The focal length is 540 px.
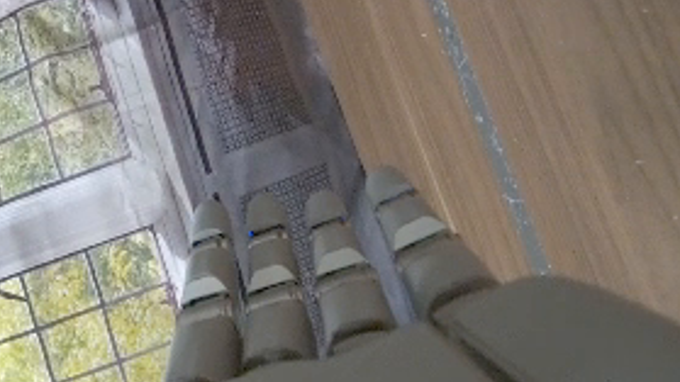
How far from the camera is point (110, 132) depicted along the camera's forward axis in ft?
1.59

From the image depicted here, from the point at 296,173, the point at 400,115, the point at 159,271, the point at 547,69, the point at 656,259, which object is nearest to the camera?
the point at 656,259

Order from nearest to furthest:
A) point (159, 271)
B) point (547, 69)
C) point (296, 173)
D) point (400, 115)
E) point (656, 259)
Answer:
point (656, 259)
point (547, 69)
point (400, 115)
point (159, 271)
point (296, 173)

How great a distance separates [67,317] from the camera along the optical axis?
47.3 cm

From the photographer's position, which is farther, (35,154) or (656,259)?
(35,154)

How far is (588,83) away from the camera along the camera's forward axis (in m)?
0.25

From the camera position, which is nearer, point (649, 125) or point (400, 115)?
point (649, 125)

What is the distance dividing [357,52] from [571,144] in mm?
242

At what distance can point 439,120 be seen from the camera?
385 mm

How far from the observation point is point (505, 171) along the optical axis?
0.34 m

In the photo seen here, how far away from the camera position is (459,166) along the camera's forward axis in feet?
1.26

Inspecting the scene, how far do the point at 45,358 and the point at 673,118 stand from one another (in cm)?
48.9

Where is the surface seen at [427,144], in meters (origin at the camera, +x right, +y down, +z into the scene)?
(0.055, -0.028, 0.416)

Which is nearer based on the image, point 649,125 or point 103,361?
point 649,125

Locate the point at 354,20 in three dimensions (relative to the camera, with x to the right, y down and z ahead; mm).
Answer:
(6, -124, 464)

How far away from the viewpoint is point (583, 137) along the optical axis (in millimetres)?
265

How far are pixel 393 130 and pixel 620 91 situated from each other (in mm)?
236

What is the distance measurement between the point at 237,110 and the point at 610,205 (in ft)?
1.13

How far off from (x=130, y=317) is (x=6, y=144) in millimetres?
199

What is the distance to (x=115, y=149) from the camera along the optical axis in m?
0.49

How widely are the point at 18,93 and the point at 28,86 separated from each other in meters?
0.01

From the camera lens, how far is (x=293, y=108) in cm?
55.8

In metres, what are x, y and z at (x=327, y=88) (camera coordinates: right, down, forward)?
(-0.018, -0.096, 0.585)
